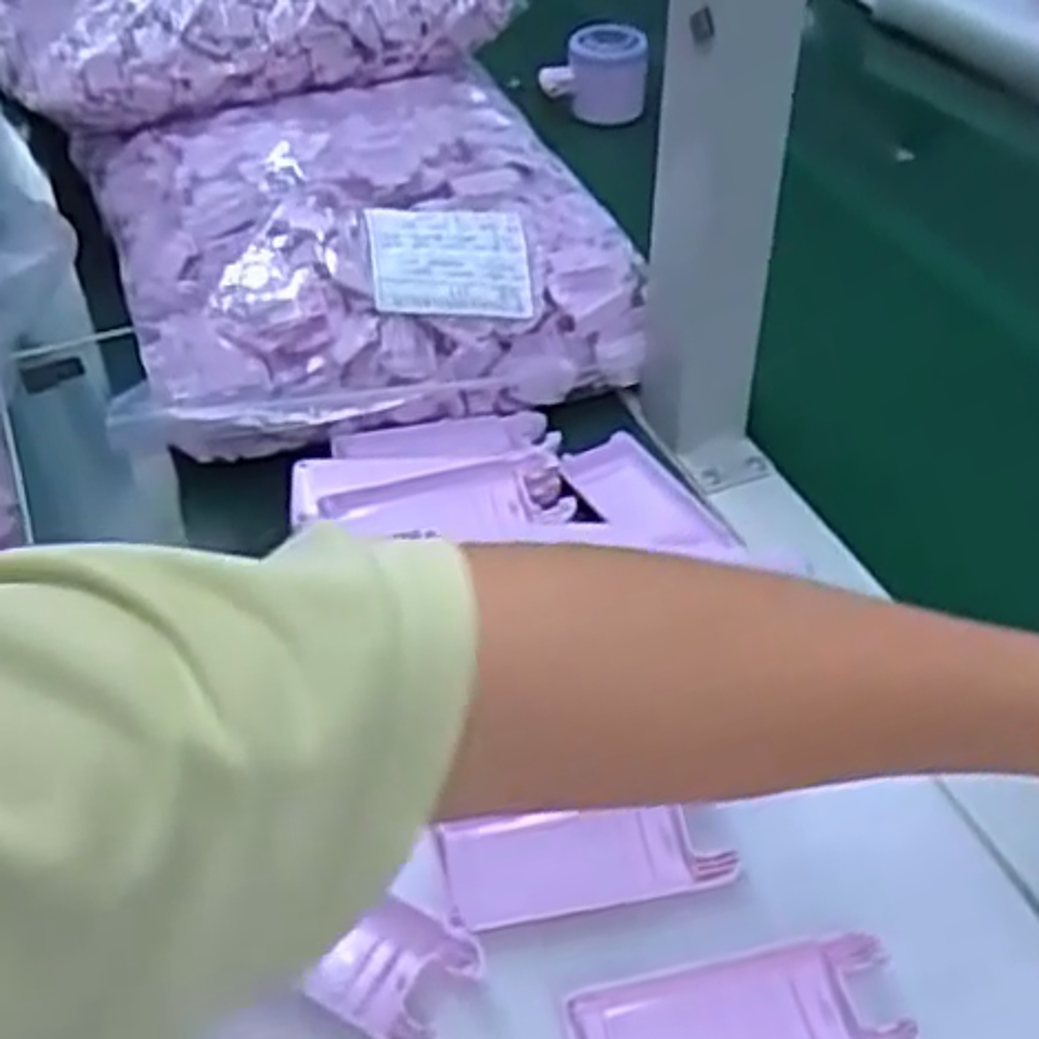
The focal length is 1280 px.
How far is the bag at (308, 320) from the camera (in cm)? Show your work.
Opposite edges: (125, 302), (615, 218)
Physical span: about 27.2 cm
Span in pixels = sqrt((615 - 125)^2 + (302 - 218)^2) = 497 px
Distance = focal length * physical span / span in pixels = 1280 * 27.2 / 497 = 70.1 cm
